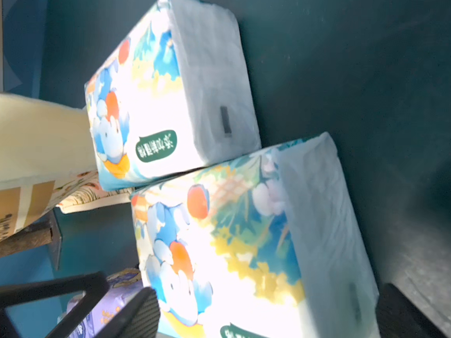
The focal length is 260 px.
Aligning the fingers with the tissue pack @ <254, 264>, as seen in the wrist camera, takes a vertical move of 7 mm up.
The approach-axis offset between the TCP and the tissue pack @ <254, 264> is 13 mm.
The TCP must translate sideways to align with the tissue pack @ <254, 264>, by 3 mm left.
